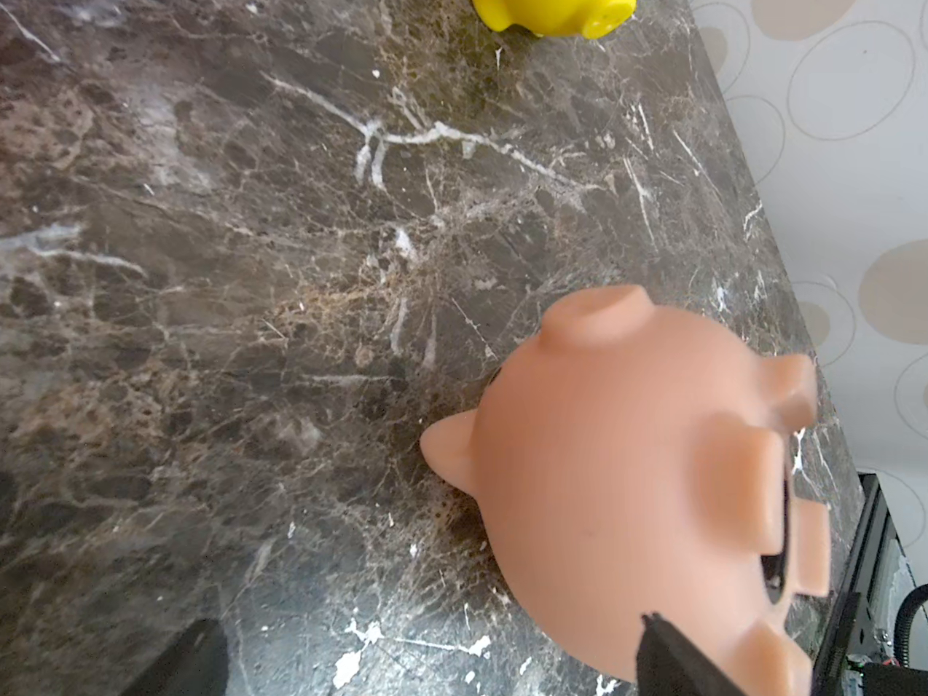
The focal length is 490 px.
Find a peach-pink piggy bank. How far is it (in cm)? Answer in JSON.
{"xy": [619, 459], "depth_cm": 12.5}
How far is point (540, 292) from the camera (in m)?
0.258
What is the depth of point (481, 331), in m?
0.224
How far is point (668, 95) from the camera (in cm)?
44.2
